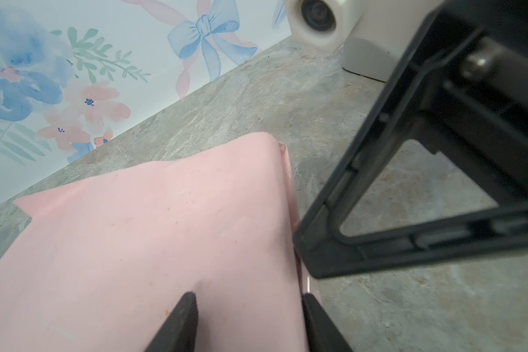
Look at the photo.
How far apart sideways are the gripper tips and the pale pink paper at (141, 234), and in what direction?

Left 6.0 cm.

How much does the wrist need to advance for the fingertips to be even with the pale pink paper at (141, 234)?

4.2 cm.

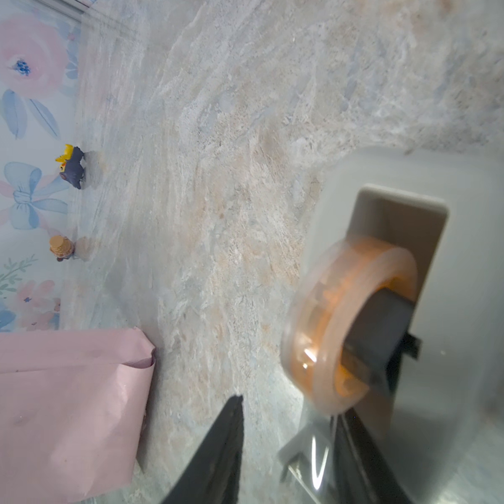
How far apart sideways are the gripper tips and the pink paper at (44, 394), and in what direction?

Left 19.6 cm.

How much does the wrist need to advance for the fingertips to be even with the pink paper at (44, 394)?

9.7 cm.

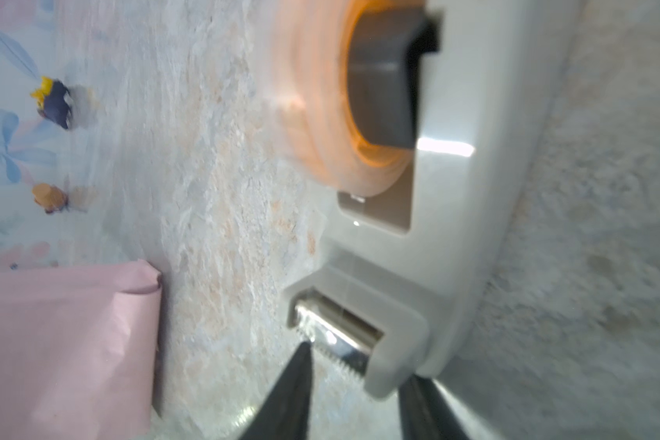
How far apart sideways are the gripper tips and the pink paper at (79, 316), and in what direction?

Left 20.3 cm.

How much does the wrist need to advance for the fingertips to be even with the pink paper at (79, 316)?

8.0 cm.

